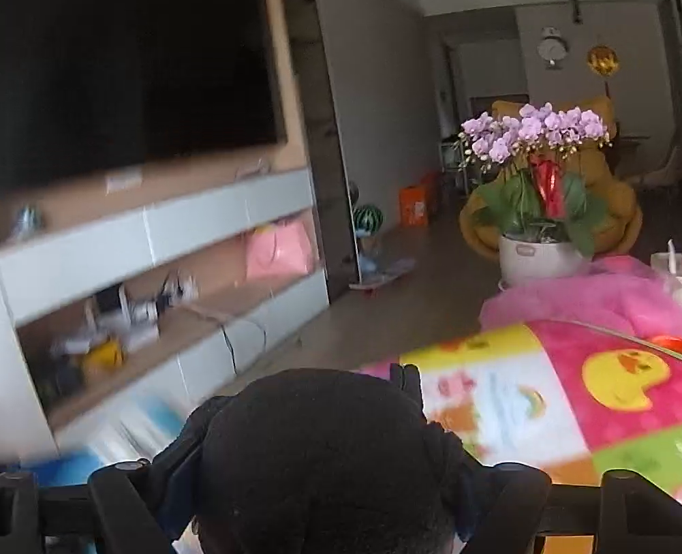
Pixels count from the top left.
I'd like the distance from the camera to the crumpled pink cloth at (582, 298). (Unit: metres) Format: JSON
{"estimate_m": 0.8}
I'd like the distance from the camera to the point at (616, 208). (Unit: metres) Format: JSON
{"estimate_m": 1.6}
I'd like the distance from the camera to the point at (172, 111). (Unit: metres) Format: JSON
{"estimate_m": 1.8}
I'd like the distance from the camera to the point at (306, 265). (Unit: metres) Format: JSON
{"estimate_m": 2.4}
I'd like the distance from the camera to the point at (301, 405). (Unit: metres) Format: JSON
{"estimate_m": 0.1}
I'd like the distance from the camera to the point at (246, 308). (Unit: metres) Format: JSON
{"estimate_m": 2.0}
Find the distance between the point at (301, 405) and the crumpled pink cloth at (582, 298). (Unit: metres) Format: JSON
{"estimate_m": 0.8}
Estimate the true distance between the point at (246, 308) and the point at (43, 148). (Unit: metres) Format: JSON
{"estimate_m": 1.0}
